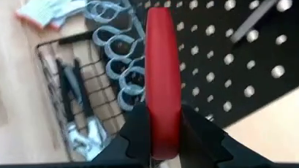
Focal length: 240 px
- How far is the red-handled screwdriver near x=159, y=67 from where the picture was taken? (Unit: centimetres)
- 10.1 cm
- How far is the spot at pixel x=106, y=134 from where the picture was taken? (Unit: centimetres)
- 35.7 cm
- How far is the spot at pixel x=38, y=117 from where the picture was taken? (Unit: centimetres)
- 38.0 cm
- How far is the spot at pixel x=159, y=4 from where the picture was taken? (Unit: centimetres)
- 21.4 cm
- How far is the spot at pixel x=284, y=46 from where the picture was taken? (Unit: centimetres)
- 12.5 cm
